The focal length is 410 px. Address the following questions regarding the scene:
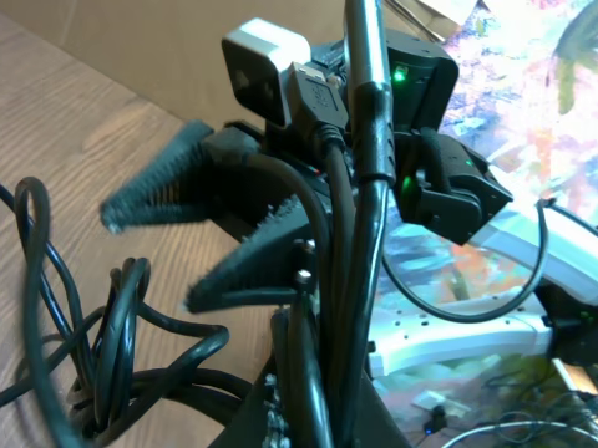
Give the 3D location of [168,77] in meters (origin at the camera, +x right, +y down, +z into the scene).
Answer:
(-0.262, -0.296, 0.832)

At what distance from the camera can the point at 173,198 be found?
0.239m

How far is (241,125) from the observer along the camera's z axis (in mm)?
261

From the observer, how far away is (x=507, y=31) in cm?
76.5

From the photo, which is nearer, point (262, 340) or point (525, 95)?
point (262, 340)

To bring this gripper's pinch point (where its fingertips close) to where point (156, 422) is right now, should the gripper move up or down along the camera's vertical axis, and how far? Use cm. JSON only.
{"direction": "down", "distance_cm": 17.4}

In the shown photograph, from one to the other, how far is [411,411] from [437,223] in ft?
4.822

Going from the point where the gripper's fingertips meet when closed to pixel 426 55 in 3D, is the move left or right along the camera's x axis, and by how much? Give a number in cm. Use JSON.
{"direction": "right", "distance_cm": 7.8}

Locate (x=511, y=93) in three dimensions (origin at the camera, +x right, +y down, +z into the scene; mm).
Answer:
(451, -277, 831)

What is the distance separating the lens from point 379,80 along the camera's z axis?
8.6cm

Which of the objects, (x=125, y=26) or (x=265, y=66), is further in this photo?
(x=125, y=26)

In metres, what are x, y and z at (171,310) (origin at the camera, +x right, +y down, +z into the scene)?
(-0.166, 0.113, 0.538)

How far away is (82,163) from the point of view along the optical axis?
24.62 inches

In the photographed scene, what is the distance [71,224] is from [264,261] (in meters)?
0.444

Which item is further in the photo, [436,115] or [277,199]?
[436,115]

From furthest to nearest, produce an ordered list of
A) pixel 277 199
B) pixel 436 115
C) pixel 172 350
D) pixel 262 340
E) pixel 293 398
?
pixel 262 340
pixel 172 350
pixel 436 115
pixel 277 199
pixel 293 398

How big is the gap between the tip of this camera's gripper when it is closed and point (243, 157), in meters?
0.175

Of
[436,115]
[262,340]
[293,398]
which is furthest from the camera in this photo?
[262,340]

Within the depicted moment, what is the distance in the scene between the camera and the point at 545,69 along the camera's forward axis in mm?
800

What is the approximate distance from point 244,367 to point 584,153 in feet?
2.921

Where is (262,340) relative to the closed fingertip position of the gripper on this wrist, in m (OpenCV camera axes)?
(-0.057, 0.135, 0.495)

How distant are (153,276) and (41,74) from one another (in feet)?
1.444

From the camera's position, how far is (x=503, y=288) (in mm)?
1167

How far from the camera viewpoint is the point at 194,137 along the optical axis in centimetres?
23.7

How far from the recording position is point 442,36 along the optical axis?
77.6 centimetres

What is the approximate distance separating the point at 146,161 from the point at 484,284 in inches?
38.11

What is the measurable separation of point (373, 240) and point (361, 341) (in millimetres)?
19
